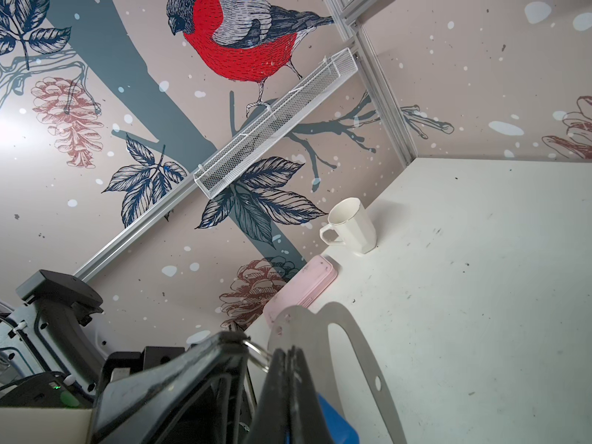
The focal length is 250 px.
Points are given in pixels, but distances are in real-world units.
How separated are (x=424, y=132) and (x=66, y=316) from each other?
33.49 inches

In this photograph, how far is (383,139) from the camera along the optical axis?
0.786 meters

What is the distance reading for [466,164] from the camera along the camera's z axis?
614mm

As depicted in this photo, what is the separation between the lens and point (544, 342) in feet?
1.034

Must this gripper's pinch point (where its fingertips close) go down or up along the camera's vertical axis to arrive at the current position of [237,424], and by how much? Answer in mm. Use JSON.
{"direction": "down", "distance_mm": 48}

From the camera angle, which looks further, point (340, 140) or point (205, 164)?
point (340, 140)

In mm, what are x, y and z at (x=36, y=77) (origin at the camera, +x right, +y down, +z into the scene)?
(-508, -264, 467)

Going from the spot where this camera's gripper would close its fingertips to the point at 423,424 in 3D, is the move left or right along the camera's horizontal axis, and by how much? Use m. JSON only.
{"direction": "right", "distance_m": 0.166}

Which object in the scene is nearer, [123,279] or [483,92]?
[483,92]

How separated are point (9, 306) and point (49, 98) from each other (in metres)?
0.426

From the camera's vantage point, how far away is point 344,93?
2.323 feet

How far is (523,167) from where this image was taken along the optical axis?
512mm

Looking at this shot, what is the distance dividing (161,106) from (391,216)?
1.978ft

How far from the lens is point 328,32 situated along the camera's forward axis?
0.654m

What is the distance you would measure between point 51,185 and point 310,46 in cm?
67.5

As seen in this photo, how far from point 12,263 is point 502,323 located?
2.963 ft

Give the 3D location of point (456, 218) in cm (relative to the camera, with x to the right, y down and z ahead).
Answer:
(32.7, -0.6, 52.1)

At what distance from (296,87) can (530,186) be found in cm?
51.4

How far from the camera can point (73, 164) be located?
1.697 feet

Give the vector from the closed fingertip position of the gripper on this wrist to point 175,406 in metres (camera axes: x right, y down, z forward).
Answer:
(-0.046, 0.022, 0.008)

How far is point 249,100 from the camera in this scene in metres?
0.620

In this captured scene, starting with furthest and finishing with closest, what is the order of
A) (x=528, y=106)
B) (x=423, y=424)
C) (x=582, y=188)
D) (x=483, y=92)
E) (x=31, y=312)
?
(x=483, y=92) → (x=528, y=106) → (x=582, y=188) → (x=423, y=424) → (x=31, y=312)

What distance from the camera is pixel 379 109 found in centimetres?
75.2

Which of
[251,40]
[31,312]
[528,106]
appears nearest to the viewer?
[31,312]

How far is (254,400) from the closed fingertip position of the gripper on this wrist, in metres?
0.486

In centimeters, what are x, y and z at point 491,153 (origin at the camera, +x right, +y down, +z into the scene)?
(46.8, -15.4, 61.0)

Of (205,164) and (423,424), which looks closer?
(423,424)
